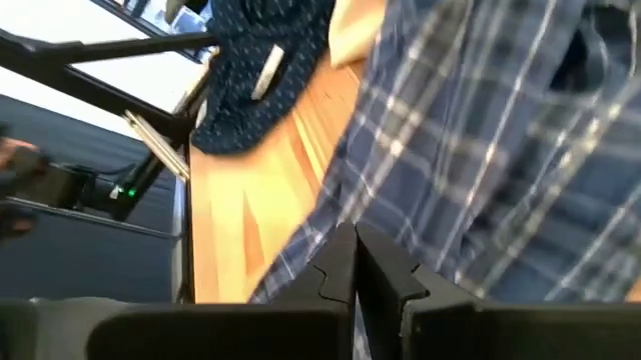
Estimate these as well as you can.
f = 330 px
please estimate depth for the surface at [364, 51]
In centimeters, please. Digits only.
33
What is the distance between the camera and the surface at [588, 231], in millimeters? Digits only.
152
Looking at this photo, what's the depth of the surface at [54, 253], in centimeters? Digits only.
182
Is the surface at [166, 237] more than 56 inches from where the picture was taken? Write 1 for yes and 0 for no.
1
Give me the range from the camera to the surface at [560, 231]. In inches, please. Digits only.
6
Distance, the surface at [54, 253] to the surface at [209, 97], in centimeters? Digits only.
191
